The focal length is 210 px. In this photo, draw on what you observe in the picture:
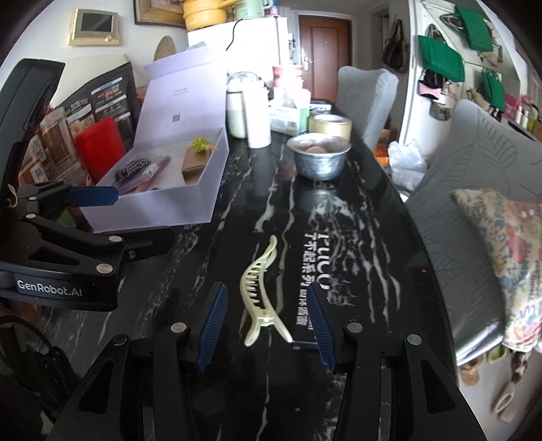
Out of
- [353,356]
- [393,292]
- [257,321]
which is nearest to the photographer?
[353,356]

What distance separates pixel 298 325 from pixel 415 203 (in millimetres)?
435

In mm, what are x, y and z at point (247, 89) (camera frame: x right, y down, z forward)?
(-37, -280, 342)

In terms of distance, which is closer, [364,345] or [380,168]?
[364,345]

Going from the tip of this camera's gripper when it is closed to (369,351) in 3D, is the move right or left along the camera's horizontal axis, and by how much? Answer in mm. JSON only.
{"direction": "right", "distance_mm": 36}

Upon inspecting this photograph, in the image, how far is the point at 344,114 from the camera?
66.5 cm

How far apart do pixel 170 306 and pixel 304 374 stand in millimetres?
137

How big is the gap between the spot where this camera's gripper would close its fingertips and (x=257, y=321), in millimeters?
41

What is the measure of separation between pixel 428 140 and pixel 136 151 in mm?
2218

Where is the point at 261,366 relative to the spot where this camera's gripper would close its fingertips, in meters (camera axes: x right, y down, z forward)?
(-0.005, 0.070, 0.011)

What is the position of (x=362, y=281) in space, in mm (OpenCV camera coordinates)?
(95, 49, 187)

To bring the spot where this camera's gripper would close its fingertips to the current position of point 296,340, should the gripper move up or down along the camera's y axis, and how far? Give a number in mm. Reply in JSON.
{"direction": "down", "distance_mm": 43}

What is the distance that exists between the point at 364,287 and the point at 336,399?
108mm

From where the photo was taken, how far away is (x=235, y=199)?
293mm

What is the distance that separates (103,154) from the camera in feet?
0.976

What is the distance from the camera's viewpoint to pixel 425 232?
1.138 ft

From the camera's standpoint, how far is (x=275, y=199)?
285 mm

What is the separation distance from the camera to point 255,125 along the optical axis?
38.6 cm

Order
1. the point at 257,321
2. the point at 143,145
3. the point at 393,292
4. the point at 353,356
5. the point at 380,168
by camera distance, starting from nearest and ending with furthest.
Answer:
1. the point at 353,356
2. the point at 257,321
3. the point at 393,292
4. the point at 380,168
5. the point at 143,145

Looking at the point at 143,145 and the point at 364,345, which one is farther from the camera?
the point at 143,145

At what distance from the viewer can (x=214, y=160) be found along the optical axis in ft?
0.965

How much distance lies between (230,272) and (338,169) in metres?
0.213

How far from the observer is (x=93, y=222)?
0.824 ft

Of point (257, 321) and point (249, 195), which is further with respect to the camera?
point (249, 195)

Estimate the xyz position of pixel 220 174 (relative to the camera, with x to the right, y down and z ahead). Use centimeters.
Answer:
(-7.5, -9.3, 32.5)

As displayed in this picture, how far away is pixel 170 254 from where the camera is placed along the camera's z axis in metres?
0.227

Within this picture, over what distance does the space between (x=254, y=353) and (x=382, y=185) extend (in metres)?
0.308
